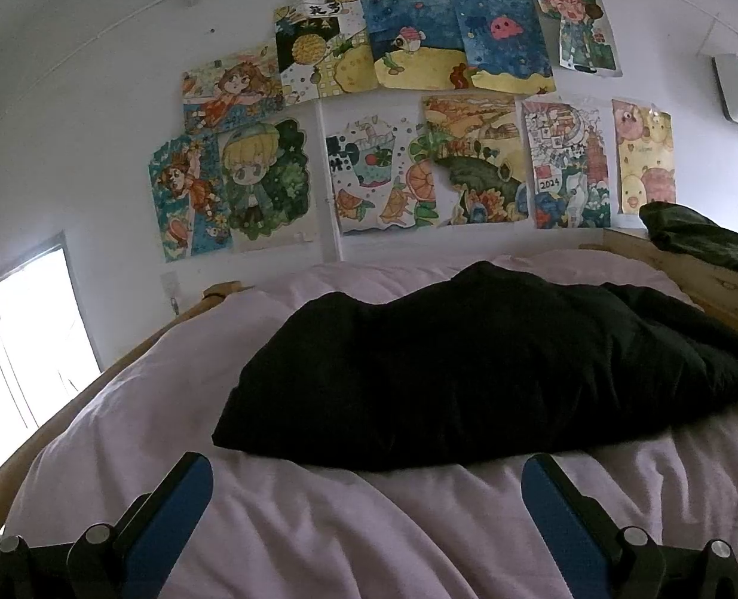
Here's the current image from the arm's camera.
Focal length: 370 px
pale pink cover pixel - [333, 573]
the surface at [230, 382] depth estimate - 14.3 inches
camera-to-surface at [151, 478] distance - 8.9 inches
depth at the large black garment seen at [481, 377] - 9.4 inches
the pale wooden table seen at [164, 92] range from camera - no pale wooden table in this image
